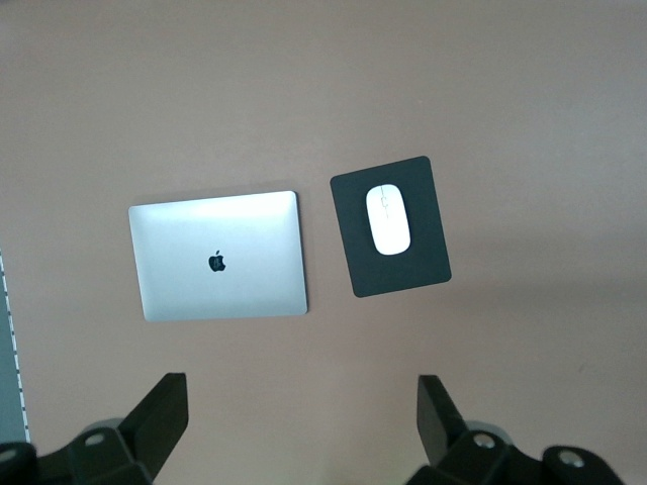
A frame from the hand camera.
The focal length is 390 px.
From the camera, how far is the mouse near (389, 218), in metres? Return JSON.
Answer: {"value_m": 0.620}
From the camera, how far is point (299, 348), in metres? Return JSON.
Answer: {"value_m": 0.692}
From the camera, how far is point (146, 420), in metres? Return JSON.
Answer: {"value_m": 0.117}
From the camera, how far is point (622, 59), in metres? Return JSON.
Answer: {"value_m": 0.576}
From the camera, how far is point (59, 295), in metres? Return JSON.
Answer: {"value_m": 0.737}
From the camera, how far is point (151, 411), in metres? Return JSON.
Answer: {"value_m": 0.121}
